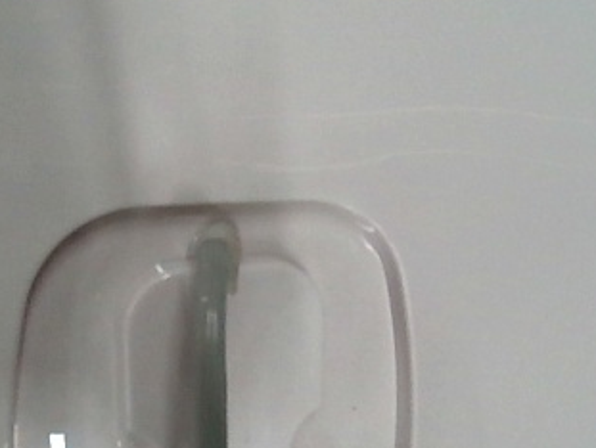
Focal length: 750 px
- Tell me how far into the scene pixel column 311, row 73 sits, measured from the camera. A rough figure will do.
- roughly 19 cm
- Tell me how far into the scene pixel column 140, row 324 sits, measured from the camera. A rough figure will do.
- roughly 18 cm
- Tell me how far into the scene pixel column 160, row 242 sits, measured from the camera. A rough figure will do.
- roughly 18 cm
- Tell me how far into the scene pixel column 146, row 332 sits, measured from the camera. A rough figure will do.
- roughly 18 cm
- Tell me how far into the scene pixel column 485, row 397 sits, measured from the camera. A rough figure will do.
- roughly 22 cm
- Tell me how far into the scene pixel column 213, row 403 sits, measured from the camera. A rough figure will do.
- roughly 15 cm
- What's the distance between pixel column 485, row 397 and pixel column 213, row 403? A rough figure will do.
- roughly 10 cm
